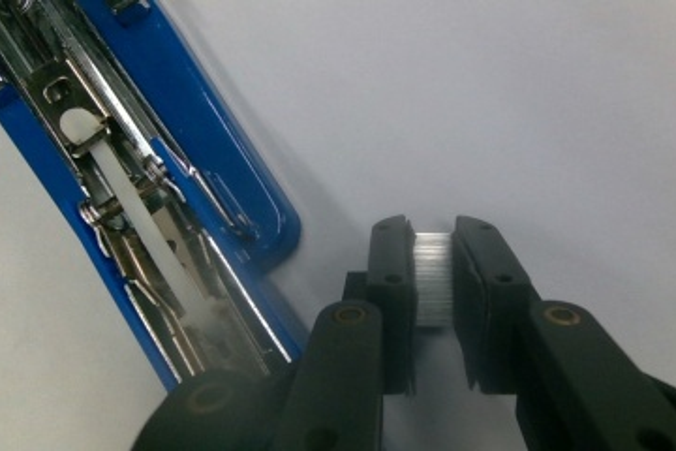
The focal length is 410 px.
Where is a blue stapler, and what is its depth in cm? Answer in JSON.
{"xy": [143, 160], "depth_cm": 9.0}
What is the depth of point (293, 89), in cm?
12.7
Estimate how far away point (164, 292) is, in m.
0.083
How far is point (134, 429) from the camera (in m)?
0.109
